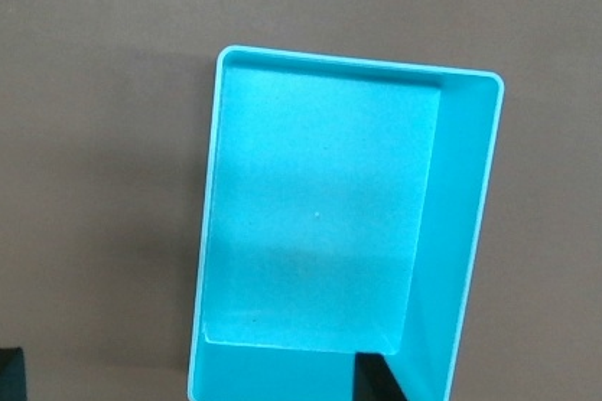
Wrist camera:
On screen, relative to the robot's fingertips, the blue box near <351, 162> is higher.
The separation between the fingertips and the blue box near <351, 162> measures 17.0 in.
